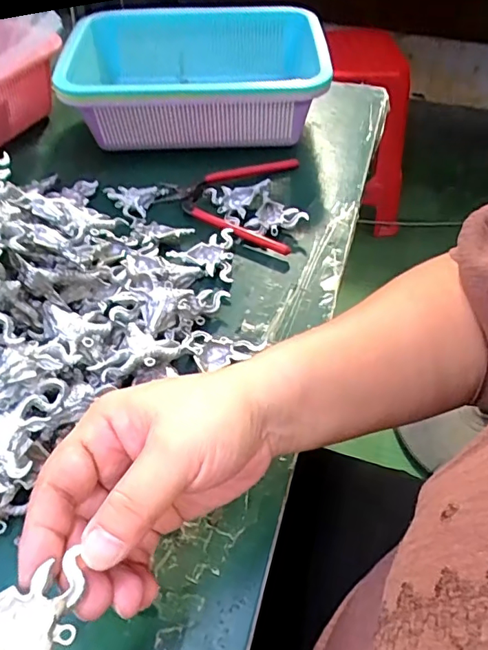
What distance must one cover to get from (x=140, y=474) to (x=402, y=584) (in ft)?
0.345

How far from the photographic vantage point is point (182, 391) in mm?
230

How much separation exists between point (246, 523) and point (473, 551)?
15.7 centimetres

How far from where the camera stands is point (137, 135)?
0.516m

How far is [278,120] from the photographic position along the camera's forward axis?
1.630 ft

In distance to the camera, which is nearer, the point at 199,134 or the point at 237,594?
the point at 237,594

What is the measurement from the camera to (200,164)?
555mm

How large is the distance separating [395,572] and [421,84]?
1724 mm

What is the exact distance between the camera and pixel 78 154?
53.4 centimetres

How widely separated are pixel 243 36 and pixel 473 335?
0.446 m

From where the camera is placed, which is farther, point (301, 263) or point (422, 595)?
point (301, 263)

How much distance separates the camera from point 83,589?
0.196 metres

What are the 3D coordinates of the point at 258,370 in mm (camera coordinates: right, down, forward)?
(7, 22, 249)

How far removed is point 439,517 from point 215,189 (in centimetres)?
36.6

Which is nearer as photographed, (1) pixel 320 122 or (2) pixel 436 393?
(2) pixel 436 393

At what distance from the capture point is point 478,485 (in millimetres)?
182

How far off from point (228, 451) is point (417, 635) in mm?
94

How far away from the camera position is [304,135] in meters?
0.549

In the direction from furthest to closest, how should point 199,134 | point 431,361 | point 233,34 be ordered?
point 233,34, point 199,134, point 431,361

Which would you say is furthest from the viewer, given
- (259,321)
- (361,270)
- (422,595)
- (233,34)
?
(361,270)

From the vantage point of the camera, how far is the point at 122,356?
325 mm

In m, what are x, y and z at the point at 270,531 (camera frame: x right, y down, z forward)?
(0.015, 0.119, 0.294)

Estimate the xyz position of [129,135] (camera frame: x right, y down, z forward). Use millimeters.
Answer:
(-115, -190, 515)
